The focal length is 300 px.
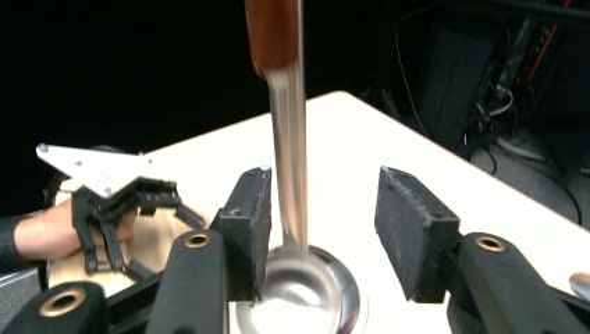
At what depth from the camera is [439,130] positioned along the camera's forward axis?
1426 millimetres

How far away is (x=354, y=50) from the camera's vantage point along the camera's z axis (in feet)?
4.40

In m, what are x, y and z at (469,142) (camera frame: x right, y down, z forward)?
(0.853, -0.117, 1.466)

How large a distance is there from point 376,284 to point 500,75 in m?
1.53

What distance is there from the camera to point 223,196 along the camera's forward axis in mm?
453

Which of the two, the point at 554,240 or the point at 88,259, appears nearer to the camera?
the point at 88,259

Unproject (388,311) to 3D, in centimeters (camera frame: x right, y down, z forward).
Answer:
(9.8, 15.1, 31.4)

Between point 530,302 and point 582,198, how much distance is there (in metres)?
1.80

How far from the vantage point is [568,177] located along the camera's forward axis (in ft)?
4.22

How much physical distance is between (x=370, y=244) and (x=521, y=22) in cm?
149.8

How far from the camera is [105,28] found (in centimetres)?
85.3

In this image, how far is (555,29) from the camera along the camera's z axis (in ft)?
4.57

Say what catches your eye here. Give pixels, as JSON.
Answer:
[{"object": "shaft", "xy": [291, 156]}]

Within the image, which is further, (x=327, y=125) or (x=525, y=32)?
(x=525, y=32)

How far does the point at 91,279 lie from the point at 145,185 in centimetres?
12.5

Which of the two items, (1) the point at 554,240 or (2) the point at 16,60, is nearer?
(1) the point at 554,240

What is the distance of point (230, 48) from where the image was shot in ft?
3.47

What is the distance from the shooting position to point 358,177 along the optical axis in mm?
468
